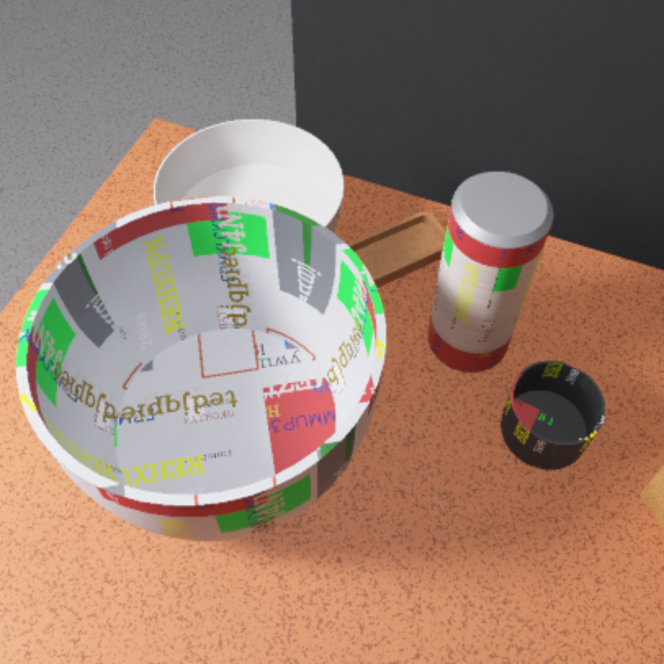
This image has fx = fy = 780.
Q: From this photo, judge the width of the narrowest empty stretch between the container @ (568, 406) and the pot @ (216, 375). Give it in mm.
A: 81
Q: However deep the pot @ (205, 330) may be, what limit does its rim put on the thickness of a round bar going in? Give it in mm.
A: 169
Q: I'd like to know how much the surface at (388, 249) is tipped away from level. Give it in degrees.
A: 0
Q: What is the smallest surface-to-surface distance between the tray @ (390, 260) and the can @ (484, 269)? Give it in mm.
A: 39
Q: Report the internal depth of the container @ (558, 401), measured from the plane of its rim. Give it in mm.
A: 33
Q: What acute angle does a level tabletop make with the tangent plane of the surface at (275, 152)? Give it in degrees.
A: 80
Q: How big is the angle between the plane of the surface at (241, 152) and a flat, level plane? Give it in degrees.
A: 79
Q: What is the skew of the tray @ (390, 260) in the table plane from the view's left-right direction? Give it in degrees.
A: 29
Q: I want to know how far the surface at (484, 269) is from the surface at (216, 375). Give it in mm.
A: 182
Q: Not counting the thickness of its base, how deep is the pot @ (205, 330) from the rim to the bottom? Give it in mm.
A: 98
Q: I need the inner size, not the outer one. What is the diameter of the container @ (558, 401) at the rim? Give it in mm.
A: 52
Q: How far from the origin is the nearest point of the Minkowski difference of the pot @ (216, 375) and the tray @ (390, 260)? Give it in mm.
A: 57
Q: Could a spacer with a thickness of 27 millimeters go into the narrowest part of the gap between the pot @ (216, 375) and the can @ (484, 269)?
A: yep
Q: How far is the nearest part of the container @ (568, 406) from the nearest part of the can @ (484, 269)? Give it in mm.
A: 22
